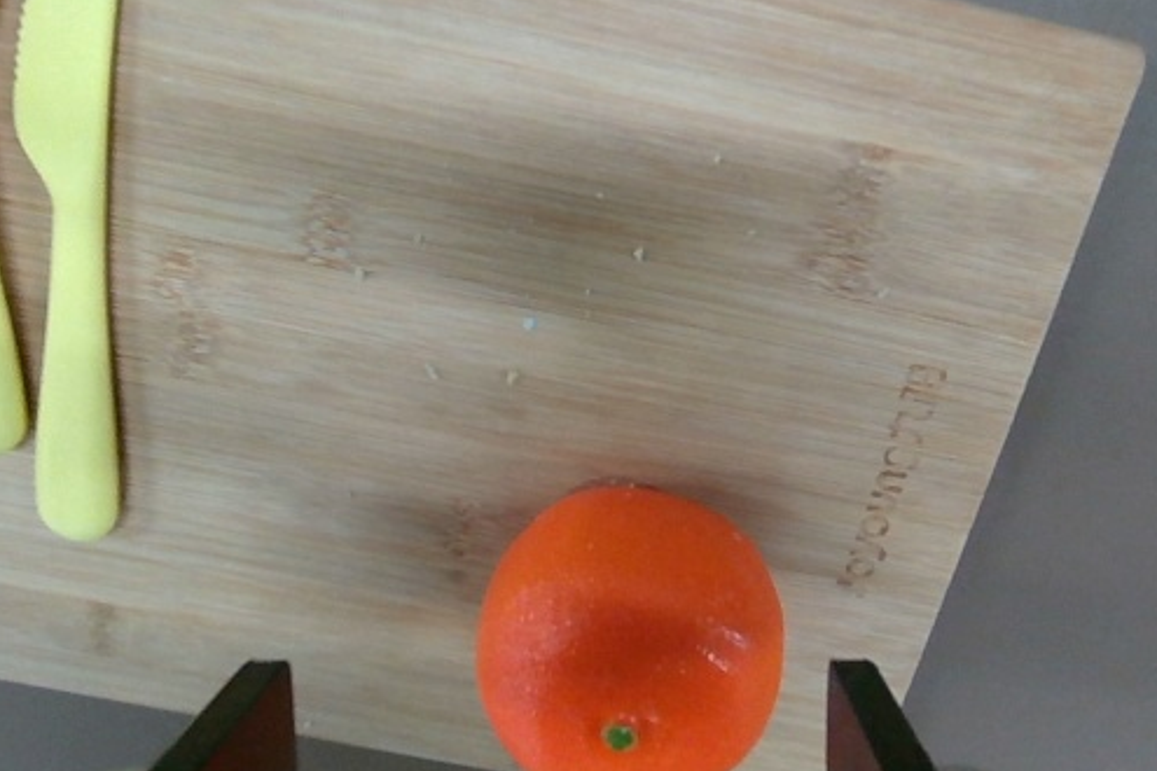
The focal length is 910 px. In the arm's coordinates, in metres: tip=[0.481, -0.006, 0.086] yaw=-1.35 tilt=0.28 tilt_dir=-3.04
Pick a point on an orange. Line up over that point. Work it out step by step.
Orange: pixel (629, 624)
Going straight down, the gripper lands at: (580, 544)
Offset right in the picture ≈ 0.011 m
Offset up in the picture ≈ -0.011 m
Picture right, in the arm's axes = (cos(yaw), sin(yaw)) = (cos(-1.35), sin(-1.35)) = (0.219, -0.976)
Picture up, in the arm's axes = (-sin(yaw), cos(yaw)) = (0.976, 0.219)
Move = offset right × picture right + offset up × picture up = 0.011 × (0.219, -0.976) + (-0.011) × (0.976, 0.219) = (-0.008, -0.013) m
Goal = tip + move = (0.481, -0.006) + (-0.008, -0.013) = (0.473, -0.019) m
Length of the move = √((-0.008)² + (-0.013)²) = 0.015 m
Lined up before the move (within 0.02 m)? 0.015 < 0.02, so yes
